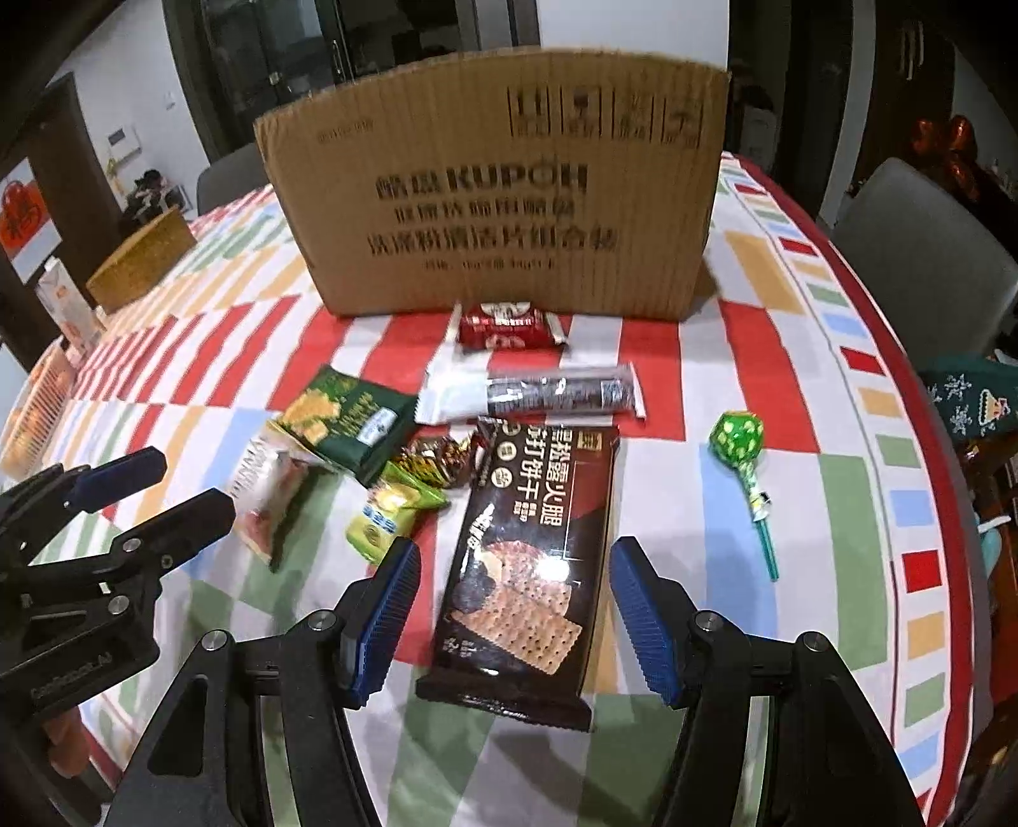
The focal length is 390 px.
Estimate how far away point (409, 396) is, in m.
0.183
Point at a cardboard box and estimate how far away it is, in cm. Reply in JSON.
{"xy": [549, 179], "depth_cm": 14.7}
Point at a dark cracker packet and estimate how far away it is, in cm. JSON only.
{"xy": [514, 633], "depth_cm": 12.0}
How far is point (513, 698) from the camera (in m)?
0.109
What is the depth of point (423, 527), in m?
0.159
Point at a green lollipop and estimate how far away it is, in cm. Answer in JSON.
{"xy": [737, 437], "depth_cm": 14.5}
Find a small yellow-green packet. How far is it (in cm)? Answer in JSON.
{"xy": [394, 504], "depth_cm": 15.0}
